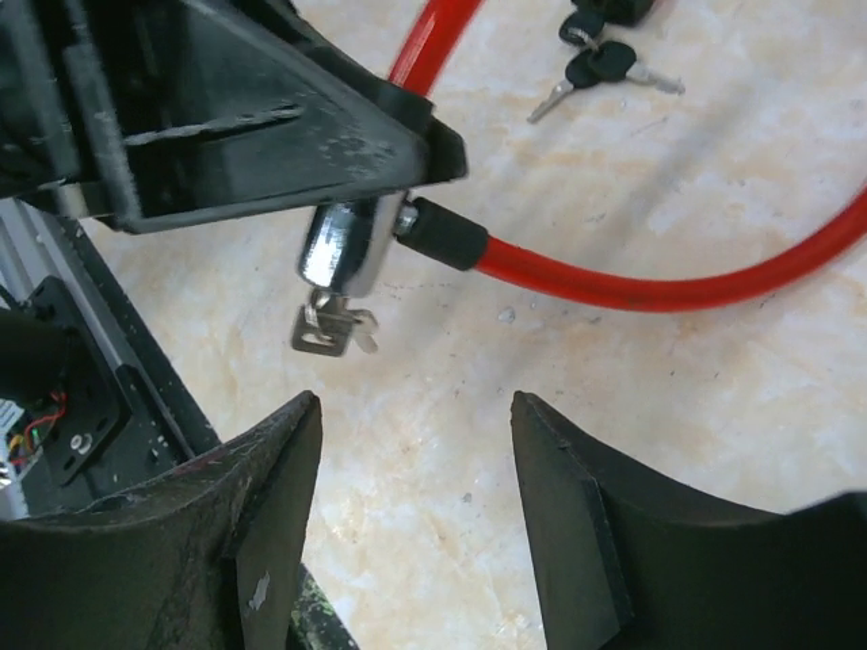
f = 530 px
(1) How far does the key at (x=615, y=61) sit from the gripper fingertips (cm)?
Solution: 23.2 cm
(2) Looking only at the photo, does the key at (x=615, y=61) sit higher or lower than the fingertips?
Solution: higher
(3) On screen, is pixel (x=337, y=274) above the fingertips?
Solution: yes
